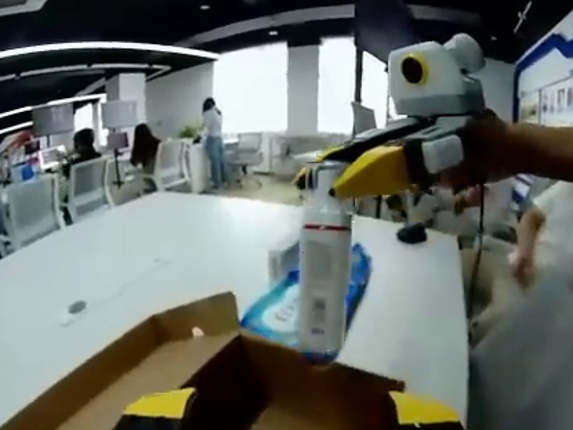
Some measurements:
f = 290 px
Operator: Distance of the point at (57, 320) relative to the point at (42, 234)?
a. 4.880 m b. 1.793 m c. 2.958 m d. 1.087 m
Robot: b
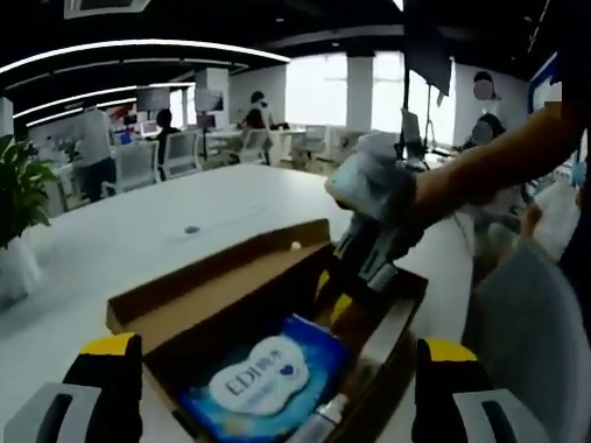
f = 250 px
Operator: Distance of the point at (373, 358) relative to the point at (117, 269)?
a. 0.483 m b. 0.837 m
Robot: a
